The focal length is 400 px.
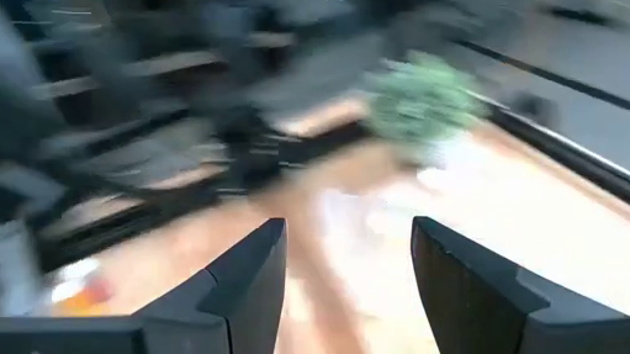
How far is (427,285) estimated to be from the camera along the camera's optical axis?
9.4cm

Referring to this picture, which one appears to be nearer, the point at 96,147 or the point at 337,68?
the point at 96,147

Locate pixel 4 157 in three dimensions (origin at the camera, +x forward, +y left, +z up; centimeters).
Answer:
(52.9, 41.5, 2.6)

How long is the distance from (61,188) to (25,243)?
94 millimetres

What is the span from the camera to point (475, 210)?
478mm

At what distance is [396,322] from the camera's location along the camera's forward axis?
392 mm

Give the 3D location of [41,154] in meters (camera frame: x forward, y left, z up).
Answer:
(0.554, 0.382, 0.031)

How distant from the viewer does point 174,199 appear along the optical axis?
2.093 ft

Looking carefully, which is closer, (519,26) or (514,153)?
(514,153)

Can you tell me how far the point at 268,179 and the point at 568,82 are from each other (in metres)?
2.196

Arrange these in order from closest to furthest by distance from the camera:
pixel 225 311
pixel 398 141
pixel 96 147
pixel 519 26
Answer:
pixel 225 311, pixel 398 141, pixel 96 147, pixel 519 26

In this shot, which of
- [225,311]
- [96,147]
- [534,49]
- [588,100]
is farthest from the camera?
[534,49]

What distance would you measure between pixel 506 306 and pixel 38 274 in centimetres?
73.5

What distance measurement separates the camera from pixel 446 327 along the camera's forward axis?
84 millimetres

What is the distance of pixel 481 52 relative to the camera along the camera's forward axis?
9.215ft

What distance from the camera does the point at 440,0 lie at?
10.887ft

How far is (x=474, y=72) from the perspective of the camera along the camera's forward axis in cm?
258.3

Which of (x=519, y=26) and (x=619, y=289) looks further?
(x=519, y=26)

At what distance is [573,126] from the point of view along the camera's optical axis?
184.9 cm

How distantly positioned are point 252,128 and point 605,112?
194.3 centimetres

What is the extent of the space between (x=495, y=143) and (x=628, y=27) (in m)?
2.743

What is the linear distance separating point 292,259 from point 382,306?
0.138m

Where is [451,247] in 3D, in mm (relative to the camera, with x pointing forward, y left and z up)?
(84, -29, -15)
